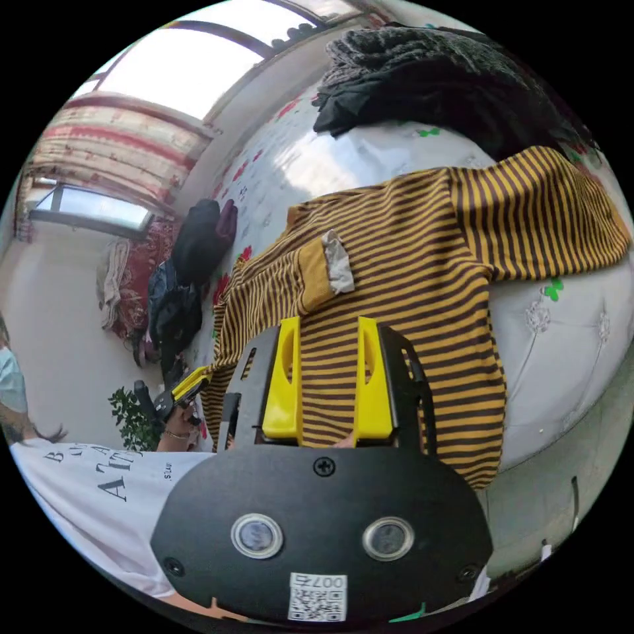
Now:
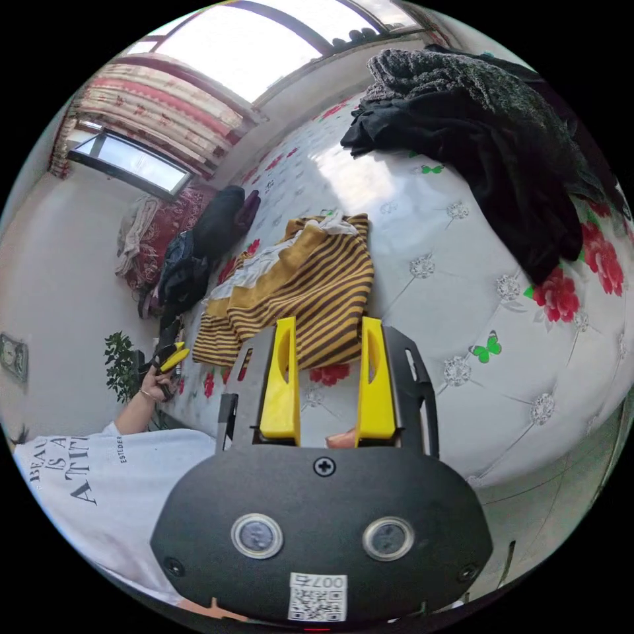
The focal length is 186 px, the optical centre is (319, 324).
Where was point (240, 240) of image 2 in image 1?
[226, 254]
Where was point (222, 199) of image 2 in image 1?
[196, 215]
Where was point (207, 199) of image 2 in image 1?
[177, 227]
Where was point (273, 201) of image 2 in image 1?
[253, 204]
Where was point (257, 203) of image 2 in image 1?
[234, 213]
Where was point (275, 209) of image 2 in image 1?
[258, 211]
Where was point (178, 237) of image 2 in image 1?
[158, 270]
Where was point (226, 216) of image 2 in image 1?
[207, 232]
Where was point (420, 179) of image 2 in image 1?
[420, 142]
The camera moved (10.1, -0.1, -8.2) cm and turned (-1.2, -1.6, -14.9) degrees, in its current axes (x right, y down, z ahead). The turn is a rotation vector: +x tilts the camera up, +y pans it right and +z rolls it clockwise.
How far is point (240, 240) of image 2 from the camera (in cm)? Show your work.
In image 1: (226, 254)
Lens distortion: too large to triangulate
Depth by eye ≈ 87.5 cm
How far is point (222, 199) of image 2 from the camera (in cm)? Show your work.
In image 1: (196, 215)
Lens distortion: too large to triangulate
Depth by eye ≈ 75.1 cm
